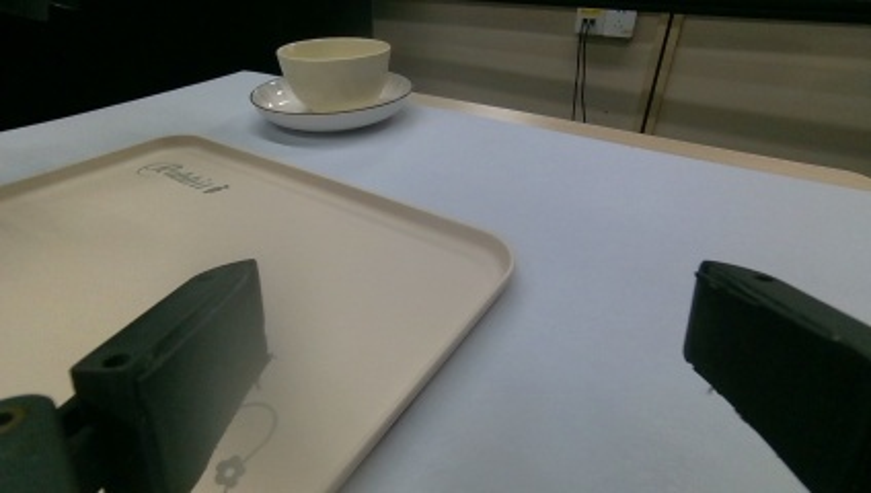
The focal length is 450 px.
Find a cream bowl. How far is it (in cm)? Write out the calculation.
Pixel: (333, 66)
Edges: (284, 74), (385, 74)
Span in the image = 385 - 284 = 101 px
Physical span: about 10.3 cm
Distance from the camera = focal length * physical span / span in the image = 450 * 10.3 / 101 = 45.9 cm
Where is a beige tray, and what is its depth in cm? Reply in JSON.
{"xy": [385, 276], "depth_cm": 26.8}
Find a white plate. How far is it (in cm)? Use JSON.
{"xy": [339, 118], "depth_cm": 44.2}
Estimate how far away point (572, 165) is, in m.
0.395
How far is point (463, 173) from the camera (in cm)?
38.7
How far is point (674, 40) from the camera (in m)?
1.292
